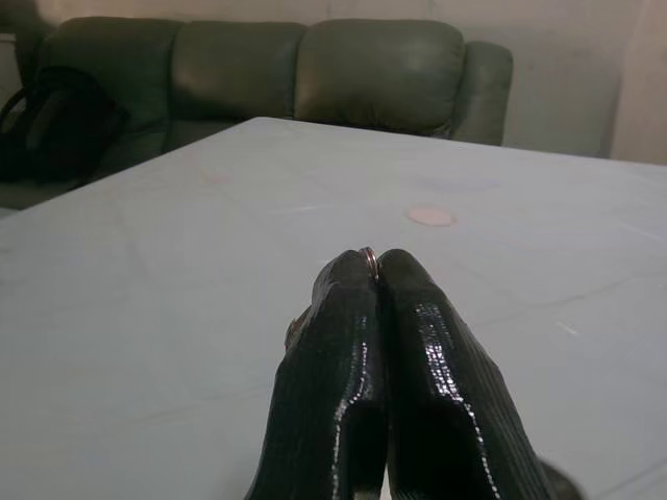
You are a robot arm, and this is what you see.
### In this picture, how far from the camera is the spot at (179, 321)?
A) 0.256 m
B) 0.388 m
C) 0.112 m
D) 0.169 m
A

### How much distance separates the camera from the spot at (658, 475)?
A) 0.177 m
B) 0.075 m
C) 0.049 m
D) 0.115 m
A

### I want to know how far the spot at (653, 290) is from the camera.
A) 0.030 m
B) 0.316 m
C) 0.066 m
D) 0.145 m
B

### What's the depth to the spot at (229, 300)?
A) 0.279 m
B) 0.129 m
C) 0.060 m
A

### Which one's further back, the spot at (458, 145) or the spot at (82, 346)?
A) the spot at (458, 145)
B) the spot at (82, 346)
A

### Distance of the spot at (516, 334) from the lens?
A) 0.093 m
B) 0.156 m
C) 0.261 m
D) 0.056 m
C

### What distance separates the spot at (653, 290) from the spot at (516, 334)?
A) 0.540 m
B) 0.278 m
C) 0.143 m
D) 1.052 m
C

